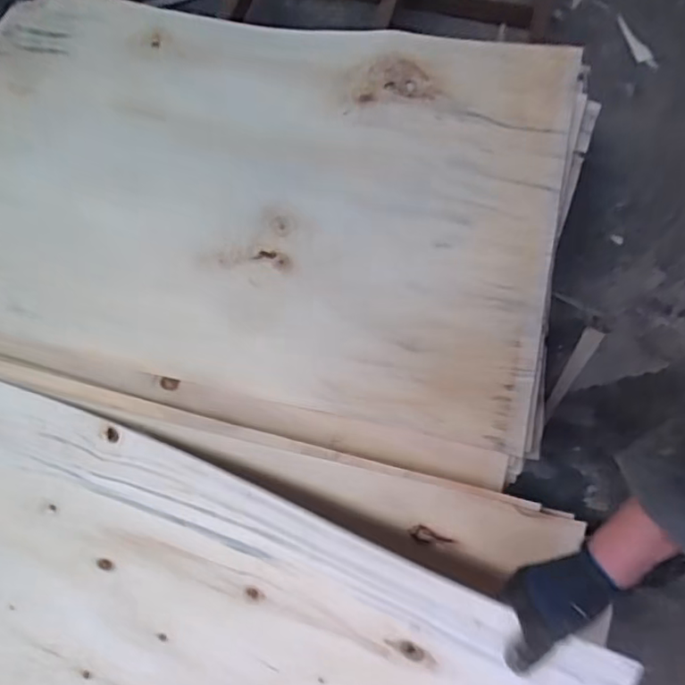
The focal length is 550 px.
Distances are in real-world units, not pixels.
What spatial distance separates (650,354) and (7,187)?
1274 mm

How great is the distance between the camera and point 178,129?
107.8 cm

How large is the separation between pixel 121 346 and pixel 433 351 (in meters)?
0.509

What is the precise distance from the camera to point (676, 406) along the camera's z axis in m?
1.066

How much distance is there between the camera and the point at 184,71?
46.13 inches

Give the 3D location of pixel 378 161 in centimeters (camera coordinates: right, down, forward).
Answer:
(6.1, -32.0, 106.3)

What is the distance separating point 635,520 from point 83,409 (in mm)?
665

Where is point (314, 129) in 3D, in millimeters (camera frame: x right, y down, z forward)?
(-56, -390, 1097)

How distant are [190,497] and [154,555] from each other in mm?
93

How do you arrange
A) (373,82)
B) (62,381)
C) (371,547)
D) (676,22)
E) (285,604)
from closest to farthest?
(371,547), (285,604), (62,381), (373,82), (676,22)

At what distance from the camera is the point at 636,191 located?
4.328 feet

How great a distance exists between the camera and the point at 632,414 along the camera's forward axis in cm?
106.3

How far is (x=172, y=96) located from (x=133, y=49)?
13.4 centimetres

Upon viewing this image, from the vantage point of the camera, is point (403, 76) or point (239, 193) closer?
point (239, 193)

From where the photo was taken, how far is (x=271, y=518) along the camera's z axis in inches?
23.91

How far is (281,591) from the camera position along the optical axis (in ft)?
2.022

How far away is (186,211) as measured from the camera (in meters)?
0.990

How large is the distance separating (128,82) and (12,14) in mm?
328

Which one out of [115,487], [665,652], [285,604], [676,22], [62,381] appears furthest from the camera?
[676,22]

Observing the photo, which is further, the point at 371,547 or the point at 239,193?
the point at 239,193

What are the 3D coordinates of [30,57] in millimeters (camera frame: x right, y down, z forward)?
(-644, -573, 1191)

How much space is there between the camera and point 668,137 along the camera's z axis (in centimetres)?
140.1

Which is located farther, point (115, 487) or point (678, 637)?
point (678, 637)
